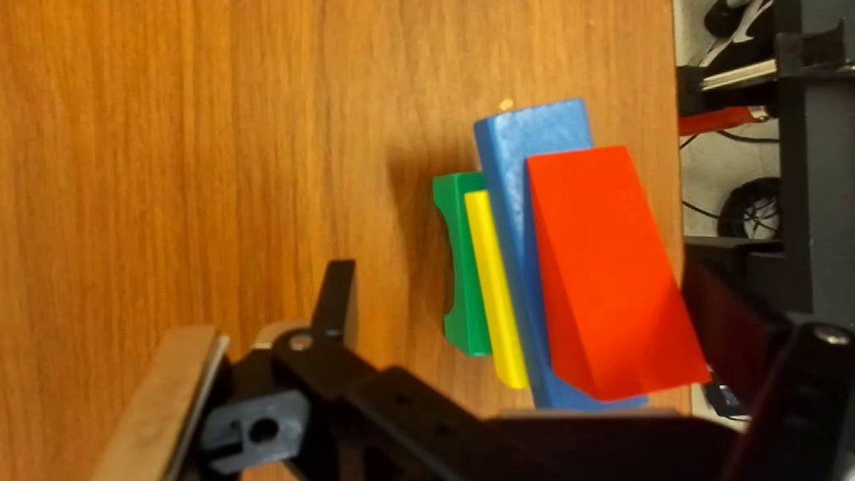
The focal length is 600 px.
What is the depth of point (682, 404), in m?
0.24
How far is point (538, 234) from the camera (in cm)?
16.4
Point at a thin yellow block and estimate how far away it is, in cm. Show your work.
Position in the image: (498, 285)
Opposite edges: (472, 191), (515, 389)
Size in pixels = sqrt((515 - 472)**2 + (389 - 191)**2) = 203 px
True size ~ 6.3 cm
Distance from the camera = focal length * true size / size in pixels = 600 * 6.3 / 203 = 18.6 cm
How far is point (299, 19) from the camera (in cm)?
21.4
